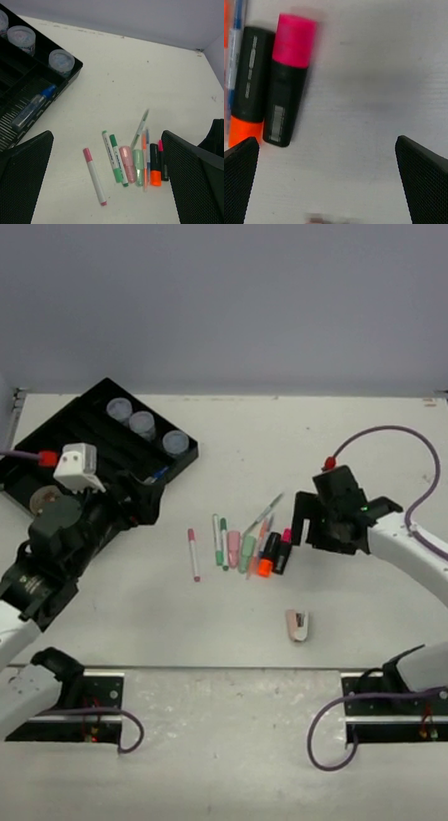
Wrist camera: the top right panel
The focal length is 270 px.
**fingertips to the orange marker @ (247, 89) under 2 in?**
No.

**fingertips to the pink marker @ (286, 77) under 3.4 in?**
Yes.

